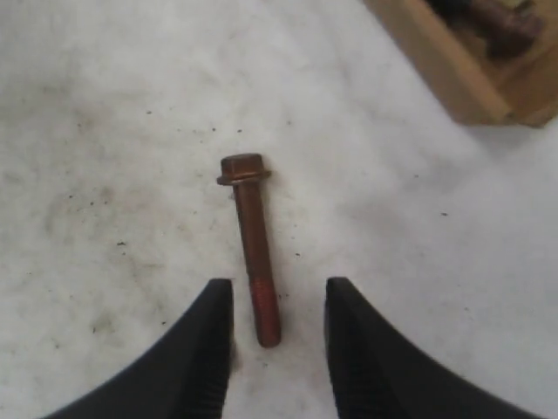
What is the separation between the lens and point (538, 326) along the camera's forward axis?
0.591 ft

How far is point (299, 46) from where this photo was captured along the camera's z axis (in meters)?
0.180

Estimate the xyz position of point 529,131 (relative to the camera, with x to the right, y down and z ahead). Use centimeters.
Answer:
(10.3, -2.4, 17.7)

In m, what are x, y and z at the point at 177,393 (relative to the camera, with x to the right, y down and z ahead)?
(-0.016, 0.031, 0.065)

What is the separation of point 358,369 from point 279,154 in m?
0.111

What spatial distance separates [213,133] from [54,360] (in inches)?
4.82

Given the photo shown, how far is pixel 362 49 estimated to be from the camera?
0.585 ft

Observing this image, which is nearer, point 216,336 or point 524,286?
point 216,336

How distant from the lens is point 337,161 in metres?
0.181

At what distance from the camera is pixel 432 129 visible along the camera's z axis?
0.178m

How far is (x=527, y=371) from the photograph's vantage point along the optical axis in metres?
0.182

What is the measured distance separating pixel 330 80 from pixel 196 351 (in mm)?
131

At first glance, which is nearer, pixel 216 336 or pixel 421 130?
pixel 216 336

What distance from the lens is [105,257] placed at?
0.614 ft

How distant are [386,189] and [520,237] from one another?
5.8 cm

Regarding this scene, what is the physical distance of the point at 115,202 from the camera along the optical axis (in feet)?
0.610

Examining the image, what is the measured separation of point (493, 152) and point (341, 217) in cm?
6.8

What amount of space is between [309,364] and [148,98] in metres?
0.134

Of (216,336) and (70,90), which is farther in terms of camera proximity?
(70,90)

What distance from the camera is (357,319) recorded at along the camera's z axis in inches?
3.59

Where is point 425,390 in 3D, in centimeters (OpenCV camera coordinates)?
(2.3, 3.1, 6.7)
